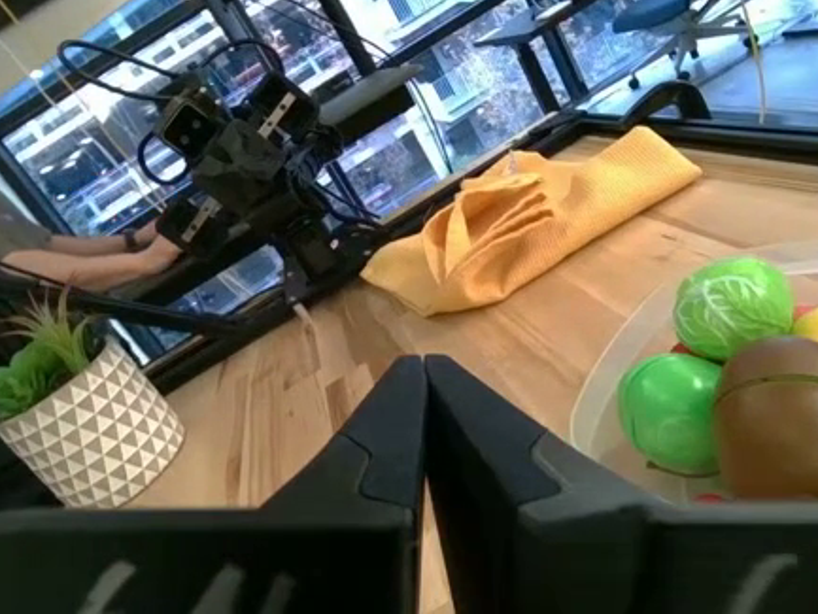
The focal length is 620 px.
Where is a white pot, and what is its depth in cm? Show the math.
Location: (97, 437)
Edge pixels: (59, 389), (139, 489)
Span in pixels = sqrt((139 - 59)^2 + (489 - 389)^2) = 128 px
True span: about 12.1 cm
Distance from the camera = focal length * true span / span in pixels = 620 * 12.1 / 128 = 58.6 cm
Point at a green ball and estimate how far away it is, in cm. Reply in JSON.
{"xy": [733, 308], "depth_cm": 26.1}
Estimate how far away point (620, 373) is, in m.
0.314
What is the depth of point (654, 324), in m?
0.320
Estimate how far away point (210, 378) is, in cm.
74.3
